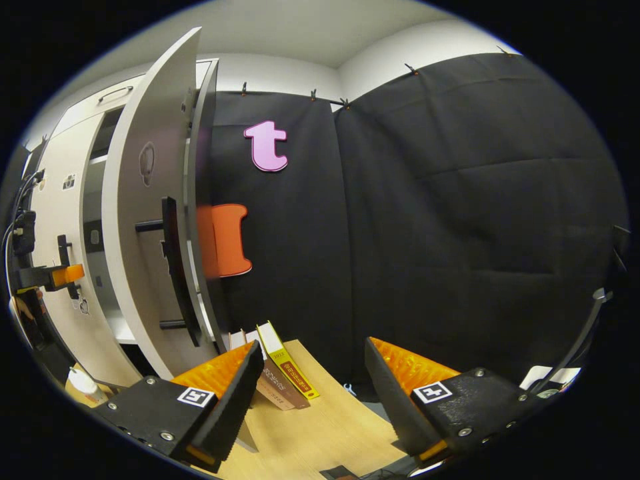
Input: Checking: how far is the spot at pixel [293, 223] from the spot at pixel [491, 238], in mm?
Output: 718 mm
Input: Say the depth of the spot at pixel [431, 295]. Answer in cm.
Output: Its depth is about 67.9 cm.
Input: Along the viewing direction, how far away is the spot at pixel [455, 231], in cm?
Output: About 61.4 cm from the camera.
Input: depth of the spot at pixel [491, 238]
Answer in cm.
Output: Estimated at 51.4 cm.
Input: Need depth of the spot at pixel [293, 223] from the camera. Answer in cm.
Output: Roughly 83.1 cm.
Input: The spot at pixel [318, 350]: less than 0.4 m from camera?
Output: no
